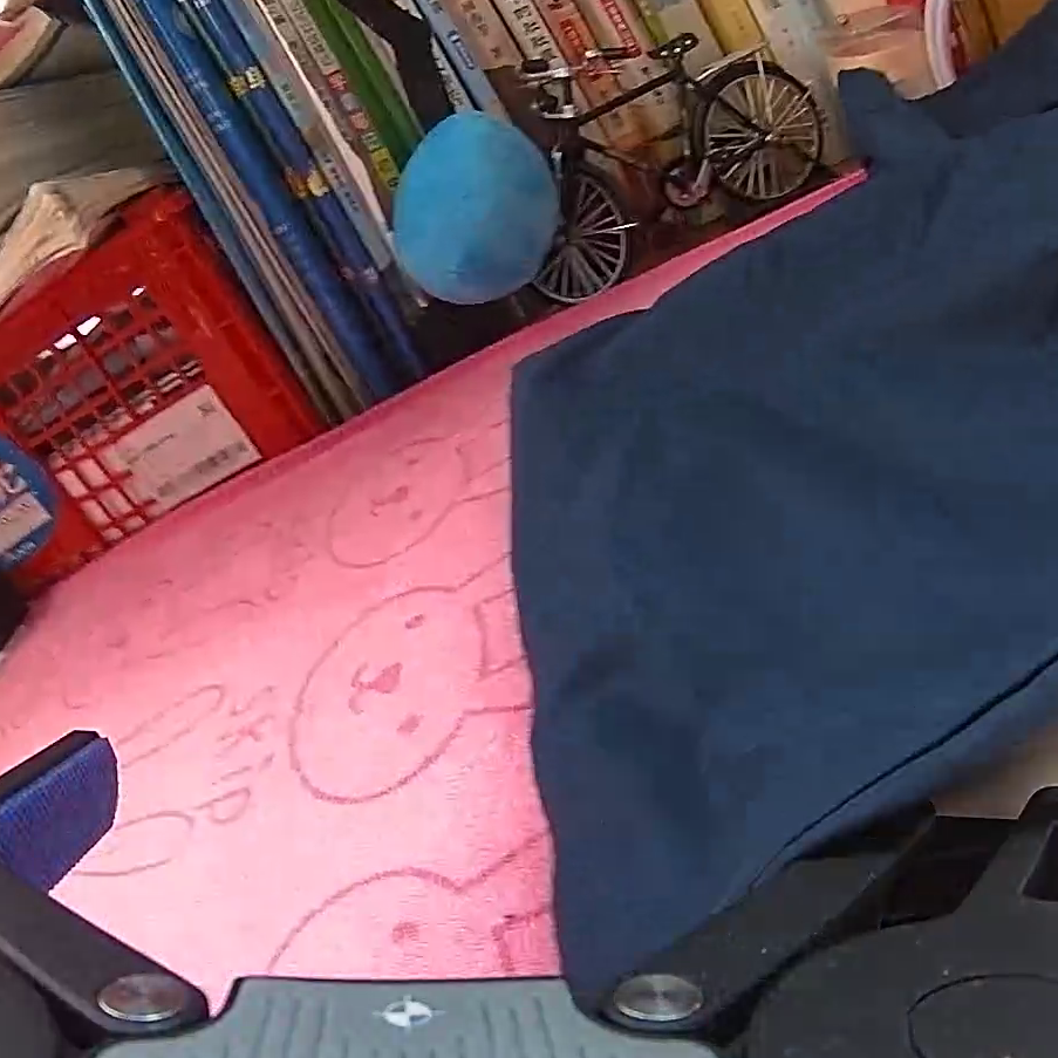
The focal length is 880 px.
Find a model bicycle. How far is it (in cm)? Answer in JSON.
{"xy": [750, 116], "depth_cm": 34.3}
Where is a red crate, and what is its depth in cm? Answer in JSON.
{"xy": [145, 333], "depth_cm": 36.7}
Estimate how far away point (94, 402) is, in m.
0.383
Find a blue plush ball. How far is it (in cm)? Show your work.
Position in the image: (477, 200)
Edges: (402, 177), (549, 246)
Size in pixels = √((549 - 402)² + (246 - 177)²) = 162 px
Physical size ≈ 6.4 cm
Distance = focal length × physical size / size in pixels = 880 × 6.4 / 162 = 34.8 cm
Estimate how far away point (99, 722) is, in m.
0.297
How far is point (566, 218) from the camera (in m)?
0.362
